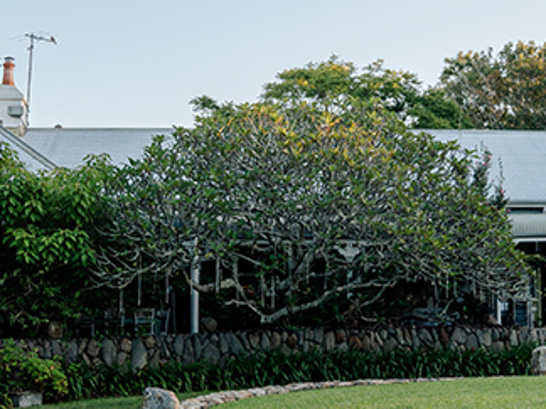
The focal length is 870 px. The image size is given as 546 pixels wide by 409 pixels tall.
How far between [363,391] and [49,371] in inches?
158

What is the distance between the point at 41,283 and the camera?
12.5 metres

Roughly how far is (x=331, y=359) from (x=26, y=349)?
415 cm

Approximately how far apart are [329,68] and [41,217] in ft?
64.2

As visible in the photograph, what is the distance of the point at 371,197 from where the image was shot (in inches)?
457

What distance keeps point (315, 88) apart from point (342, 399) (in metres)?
21.6

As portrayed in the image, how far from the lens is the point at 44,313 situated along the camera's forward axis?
12483 mm

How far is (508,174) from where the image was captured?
17.8 m

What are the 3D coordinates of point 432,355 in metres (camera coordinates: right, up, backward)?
(2.40, -2.29, -12.86)

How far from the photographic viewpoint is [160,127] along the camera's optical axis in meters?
20.1

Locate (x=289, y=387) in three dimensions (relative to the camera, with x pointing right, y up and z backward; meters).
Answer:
(0.21, -2.30, -10.85)

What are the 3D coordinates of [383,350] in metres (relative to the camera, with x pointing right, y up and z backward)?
(1.70, -2.25, -13.19)

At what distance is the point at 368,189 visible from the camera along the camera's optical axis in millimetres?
11650

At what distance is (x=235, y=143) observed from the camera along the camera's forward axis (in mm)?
11802

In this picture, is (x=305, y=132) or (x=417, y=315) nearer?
(x=305, y=132)

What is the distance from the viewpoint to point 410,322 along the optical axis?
1417 centimetres

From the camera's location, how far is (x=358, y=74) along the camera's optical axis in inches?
1212

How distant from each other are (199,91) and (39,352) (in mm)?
18276

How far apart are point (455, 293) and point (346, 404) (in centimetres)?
603
